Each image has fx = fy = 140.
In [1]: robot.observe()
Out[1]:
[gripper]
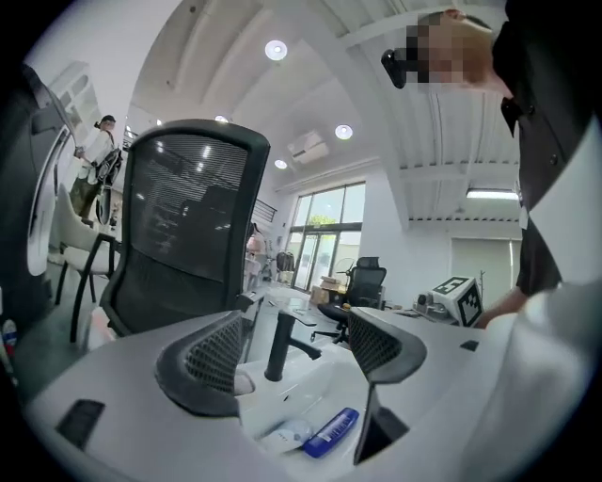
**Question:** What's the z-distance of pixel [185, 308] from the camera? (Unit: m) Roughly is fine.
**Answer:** 0.3 metres

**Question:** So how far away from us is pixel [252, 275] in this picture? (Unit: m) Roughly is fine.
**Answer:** 2.2 metres

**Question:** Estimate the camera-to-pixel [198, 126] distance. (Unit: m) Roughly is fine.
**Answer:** 0.2 metres

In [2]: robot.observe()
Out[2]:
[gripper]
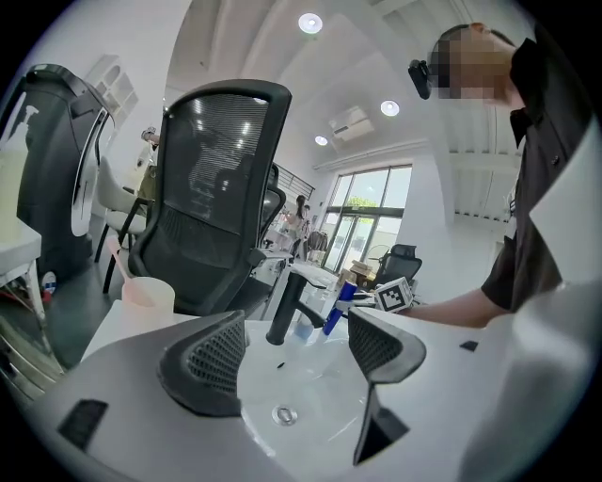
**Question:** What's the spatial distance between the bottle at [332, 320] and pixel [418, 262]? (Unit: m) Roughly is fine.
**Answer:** 1.4 metres

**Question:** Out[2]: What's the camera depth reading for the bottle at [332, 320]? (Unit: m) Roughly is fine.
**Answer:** 0.4 metres

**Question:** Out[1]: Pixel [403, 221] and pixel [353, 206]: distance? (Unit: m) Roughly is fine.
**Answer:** 2.0 metres

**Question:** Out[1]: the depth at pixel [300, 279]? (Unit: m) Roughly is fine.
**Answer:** 5.0 metres

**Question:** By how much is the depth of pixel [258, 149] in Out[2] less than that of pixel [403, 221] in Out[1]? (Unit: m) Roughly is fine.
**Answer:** 2.5 metres

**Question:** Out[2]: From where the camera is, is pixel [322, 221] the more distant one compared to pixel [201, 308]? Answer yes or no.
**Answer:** Yes

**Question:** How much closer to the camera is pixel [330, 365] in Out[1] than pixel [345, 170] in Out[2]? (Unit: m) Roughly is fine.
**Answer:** 4.9 metres

